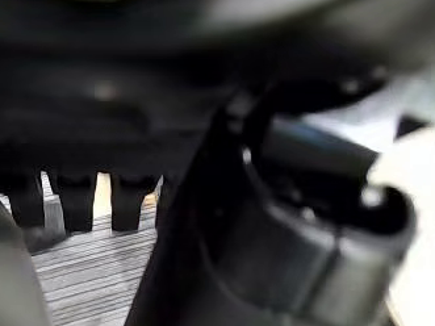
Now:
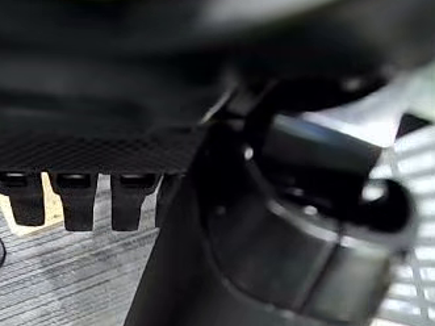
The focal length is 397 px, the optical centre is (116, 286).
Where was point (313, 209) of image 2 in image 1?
on the gripper
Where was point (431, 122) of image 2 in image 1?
on the gripper
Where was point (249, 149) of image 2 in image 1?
on the gripper
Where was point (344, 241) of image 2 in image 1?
on the gripper
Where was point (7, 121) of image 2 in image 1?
on the gripper
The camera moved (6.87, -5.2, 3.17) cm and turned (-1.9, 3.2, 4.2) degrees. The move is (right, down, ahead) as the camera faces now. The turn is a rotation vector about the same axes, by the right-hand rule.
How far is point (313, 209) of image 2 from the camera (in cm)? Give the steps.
In image 1: it moves with the camera, so can't triangulate
Depth ≈ 4.9 cm
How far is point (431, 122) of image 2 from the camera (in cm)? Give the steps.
In image 1: it moves with the camera, so can't triangulate
Depth ≈ 5.0 cm
